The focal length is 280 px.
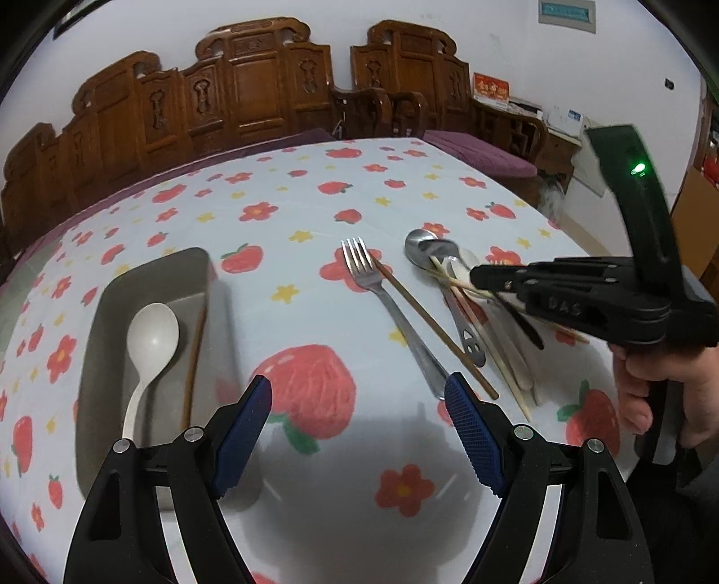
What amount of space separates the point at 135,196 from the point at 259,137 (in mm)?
734

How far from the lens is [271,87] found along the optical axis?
0.89 meters

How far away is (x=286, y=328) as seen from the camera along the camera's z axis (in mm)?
224

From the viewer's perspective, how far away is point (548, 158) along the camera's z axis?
1086mm

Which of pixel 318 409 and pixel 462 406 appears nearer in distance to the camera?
pixel 462 406

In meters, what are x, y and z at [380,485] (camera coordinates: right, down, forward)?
(0.013, 0.111, 0.144)

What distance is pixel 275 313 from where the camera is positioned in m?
0.23

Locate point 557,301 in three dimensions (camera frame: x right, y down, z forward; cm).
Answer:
(9.4, -0.2, 10.6)

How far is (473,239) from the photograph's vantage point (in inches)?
12.63

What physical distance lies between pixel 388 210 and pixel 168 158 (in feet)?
3.79

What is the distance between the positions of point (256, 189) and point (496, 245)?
1.232 feet

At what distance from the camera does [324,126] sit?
106.5cm

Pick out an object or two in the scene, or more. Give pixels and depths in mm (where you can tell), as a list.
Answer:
- white spoon [151,342]: 182 mm
- strawberry-print cloth [310,395]: 185 mm
- brown chopstick [193,355]: 195 mm
- metal tray [97,387]

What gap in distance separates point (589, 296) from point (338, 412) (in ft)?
0.54

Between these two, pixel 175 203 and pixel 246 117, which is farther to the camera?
pixel 246 117

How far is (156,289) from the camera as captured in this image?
0.22m

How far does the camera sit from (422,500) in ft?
0.45
